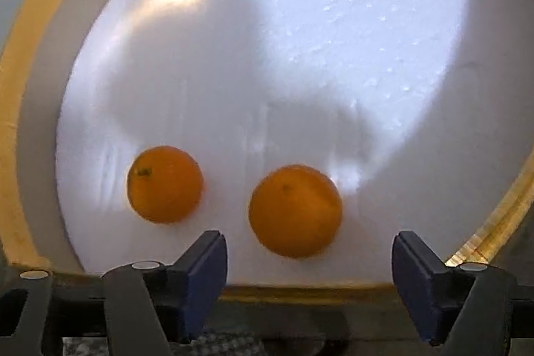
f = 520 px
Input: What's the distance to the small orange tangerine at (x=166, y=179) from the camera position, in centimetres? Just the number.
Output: 27.2
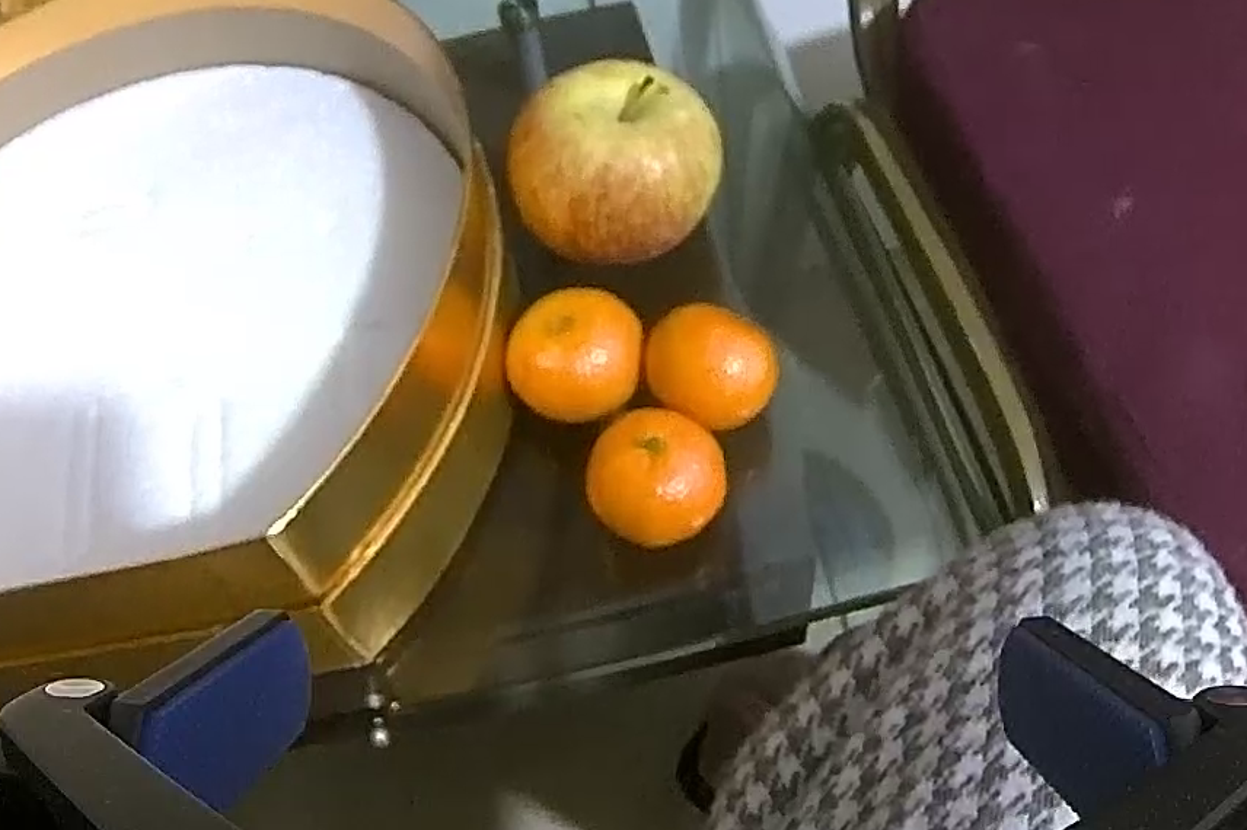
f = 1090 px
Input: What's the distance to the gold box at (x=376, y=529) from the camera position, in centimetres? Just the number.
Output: 32.2
